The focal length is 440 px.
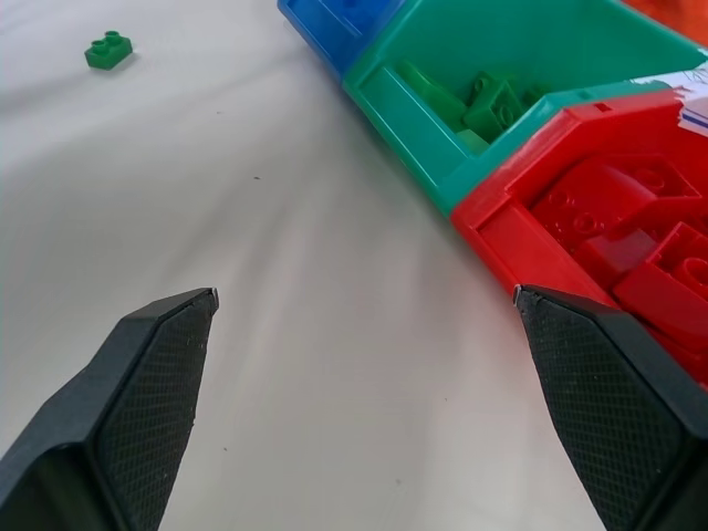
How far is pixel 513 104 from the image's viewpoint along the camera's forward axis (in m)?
0.28

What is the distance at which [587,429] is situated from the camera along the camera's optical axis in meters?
0.07

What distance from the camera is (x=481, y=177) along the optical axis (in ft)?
0.67

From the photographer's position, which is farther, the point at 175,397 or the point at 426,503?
the point at 426,503

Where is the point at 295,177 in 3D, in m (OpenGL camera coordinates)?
(-0.030, 0.050, -0.251)

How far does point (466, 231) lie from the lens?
200 millimetres

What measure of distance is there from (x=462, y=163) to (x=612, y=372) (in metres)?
0.16

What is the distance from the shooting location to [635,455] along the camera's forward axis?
0.06 m

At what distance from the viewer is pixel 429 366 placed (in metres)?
0.18

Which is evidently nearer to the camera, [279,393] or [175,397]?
[175,397]

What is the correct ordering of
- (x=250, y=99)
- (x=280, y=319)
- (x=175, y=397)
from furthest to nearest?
1. (x=250, y=99)
2. (x=280, y=319)
3. (x=175, y=397)

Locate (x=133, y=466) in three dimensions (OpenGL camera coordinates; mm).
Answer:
(-31, -29, -63)

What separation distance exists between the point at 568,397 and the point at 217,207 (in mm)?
191

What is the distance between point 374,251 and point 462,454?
102 mm

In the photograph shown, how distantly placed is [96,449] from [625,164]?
0.743 ft

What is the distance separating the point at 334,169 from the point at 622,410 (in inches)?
8.47

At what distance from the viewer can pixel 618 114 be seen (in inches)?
7.56

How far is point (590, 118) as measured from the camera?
0.18 m

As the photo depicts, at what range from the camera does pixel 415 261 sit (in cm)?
22.0

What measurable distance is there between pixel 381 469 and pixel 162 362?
0.358 feet

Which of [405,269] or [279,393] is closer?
[279,393]

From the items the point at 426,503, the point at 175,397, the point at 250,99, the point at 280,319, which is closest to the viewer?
the point at 175,397

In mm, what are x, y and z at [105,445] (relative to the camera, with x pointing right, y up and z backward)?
(-32, -24, -57)
